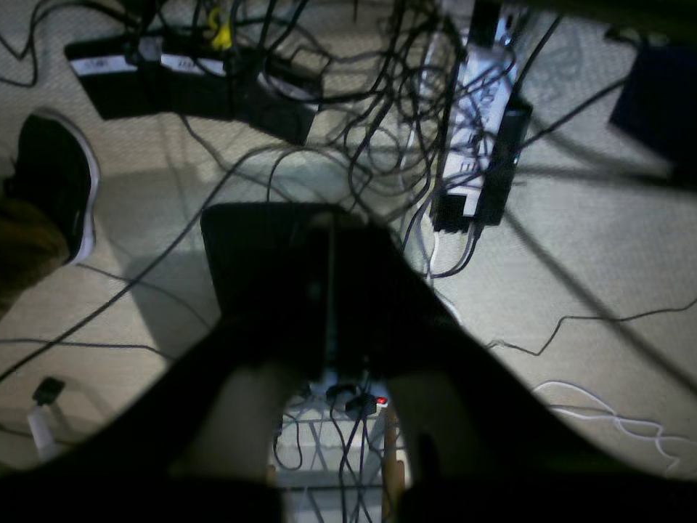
Of the spot at pixel (582,359) and the spot at pixel (398,41), is the latter farther from the camera? Reply YES or NO.
NO.
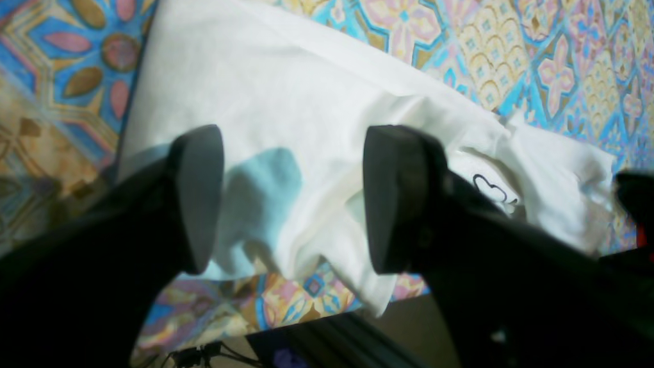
Of the spot at pixel (282,31) and the spot at pixel (111,15), is the latter farther from the camera? Reply YES or NO.
NO.
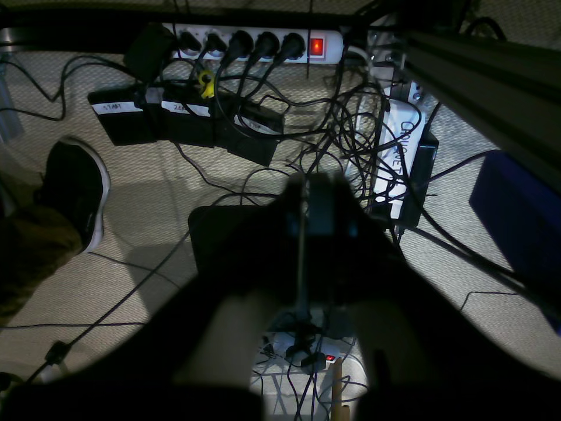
Of the spot at pixel (263,41) and the spot at pixel (217,138), is the latter farther from the camera? Reply YES or NO.
YES.
